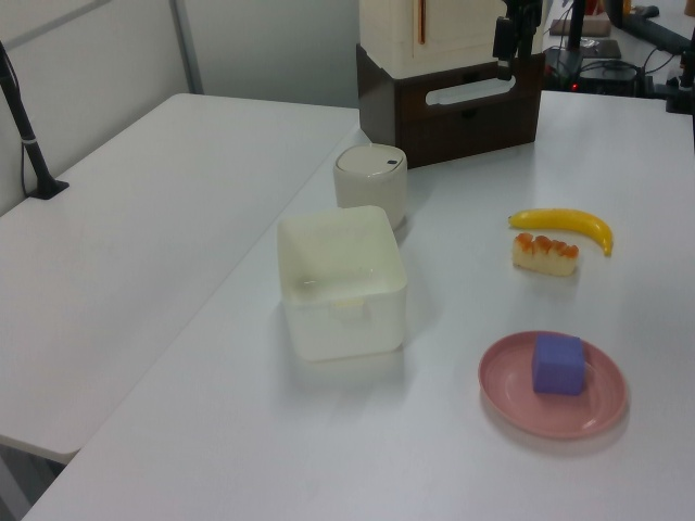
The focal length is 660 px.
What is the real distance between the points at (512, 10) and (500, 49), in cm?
6.0
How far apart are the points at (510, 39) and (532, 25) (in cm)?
9.4
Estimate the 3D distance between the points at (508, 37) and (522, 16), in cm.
5.4
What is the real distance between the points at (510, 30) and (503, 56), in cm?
4.1
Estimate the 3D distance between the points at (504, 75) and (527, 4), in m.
0.109
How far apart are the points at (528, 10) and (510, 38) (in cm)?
7.5
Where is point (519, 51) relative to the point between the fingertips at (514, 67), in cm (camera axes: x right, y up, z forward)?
1.5, 3.5, 2.5
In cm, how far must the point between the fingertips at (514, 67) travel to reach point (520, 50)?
4.6
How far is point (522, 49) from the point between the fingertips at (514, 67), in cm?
4.6
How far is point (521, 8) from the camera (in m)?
1.002
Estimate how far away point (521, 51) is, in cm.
111.9
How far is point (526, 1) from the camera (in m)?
0.987
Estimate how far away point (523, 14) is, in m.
1.020
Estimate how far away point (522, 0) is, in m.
0.987
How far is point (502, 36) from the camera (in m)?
1.001
